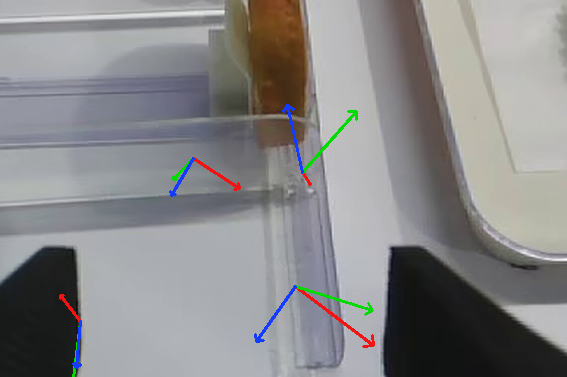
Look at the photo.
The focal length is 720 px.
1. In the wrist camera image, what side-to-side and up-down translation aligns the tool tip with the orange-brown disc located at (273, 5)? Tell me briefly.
Translate 1.5 centimetres to the right and 1.9 centimetres up.
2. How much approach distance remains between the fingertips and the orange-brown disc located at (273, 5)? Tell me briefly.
14.8 centimetres forward.
